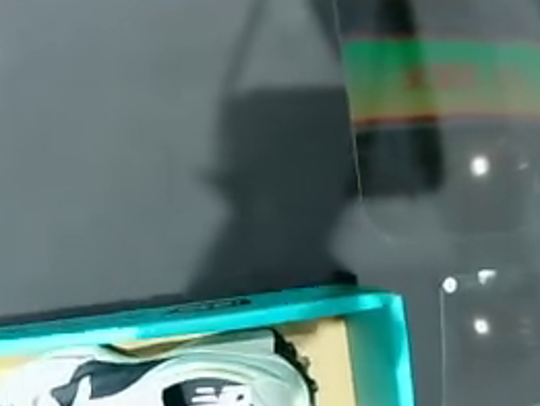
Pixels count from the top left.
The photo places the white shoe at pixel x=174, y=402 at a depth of 286 mm.
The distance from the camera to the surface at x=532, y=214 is 372 mm.
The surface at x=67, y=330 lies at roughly 237 mm from the camera.
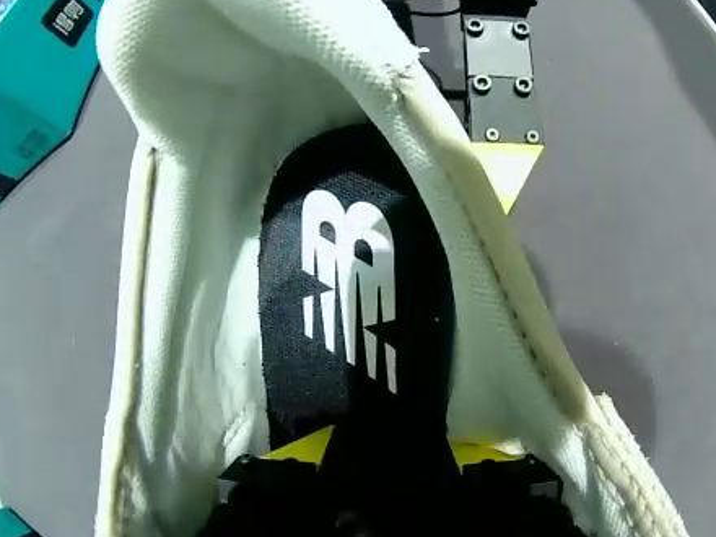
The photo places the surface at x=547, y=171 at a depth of 133 mm.
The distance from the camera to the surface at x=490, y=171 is 83 mm.
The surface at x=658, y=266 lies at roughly 116 mm from the camera.
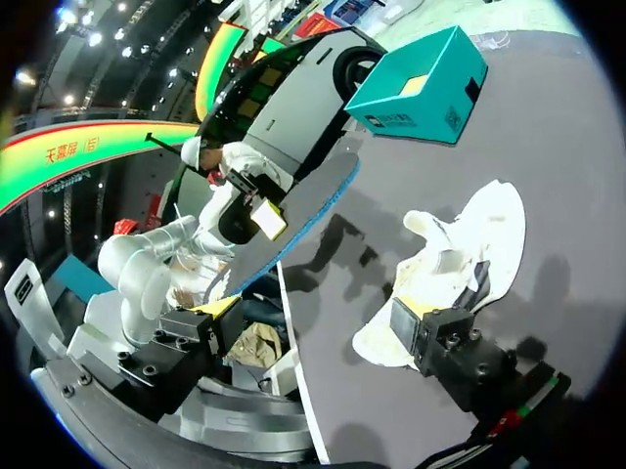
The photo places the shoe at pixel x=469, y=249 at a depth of 162 mm.
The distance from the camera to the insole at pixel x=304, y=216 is 181 mm.
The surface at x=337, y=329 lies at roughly 403 mm from the camera.
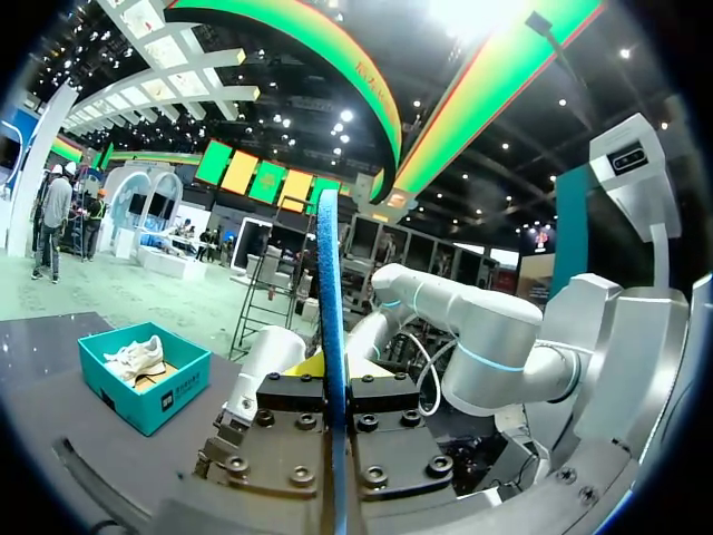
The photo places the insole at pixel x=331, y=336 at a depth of 88 mm.
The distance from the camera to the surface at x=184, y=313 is 2957 mm.
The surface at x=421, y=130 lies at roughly 4605 mm from the camera.
